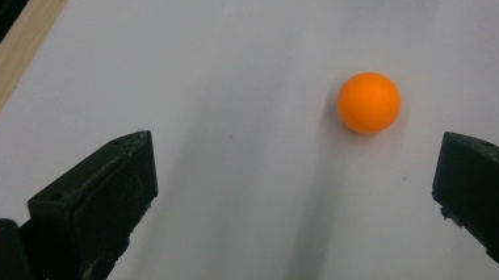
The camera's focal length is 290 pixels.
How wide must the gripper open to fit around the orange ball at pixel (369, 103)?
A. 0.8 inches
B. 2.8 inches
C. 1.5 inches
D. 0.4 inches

C

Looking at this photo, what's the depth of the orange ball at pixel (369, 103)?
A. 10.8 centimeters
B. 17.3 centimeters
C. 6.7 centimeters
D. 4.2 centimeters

B

